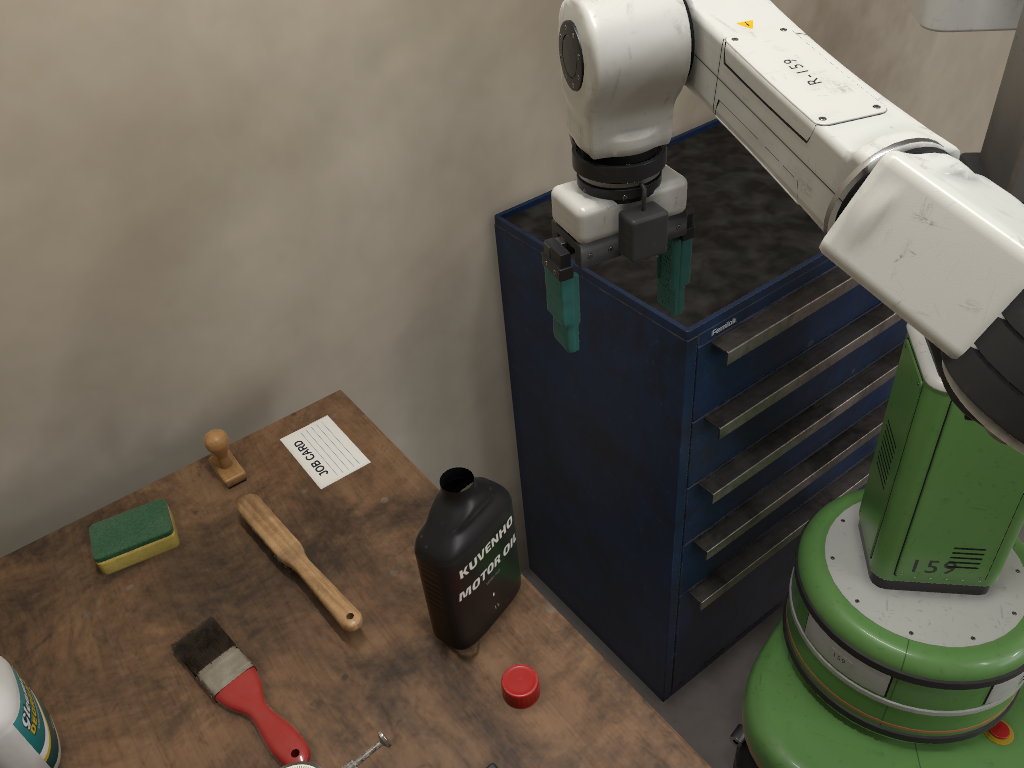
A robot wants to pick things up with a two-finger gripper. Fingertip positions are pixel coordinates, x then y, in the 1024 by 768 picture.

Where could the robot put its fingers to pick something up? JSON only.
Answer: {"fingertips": [[201, 459], [237, 441]]}

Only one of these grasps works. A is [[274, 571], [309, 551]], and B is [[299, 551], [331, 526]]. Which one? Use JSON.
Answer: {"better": "A", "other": "finger_hits_object"}

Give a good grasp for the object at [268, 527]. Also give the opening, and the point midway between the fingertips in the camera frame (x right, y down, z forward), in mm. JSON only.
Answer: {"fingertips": [[282, 582], [317, 559]], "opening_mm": 48, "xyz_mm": [-252, 222, 1026]}

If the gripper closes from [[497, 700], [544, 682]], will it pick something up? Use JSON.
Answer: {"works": true}

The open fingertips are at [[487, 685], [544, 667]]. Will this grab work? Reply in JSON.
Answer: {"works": true}

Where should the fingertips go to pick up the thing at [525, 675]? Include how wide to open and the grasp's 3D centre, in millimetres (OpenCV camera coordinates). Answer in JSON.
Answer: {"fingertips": [[492, 694], [549, 685]], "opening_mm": 60, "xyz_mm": [10, 315, 888]}

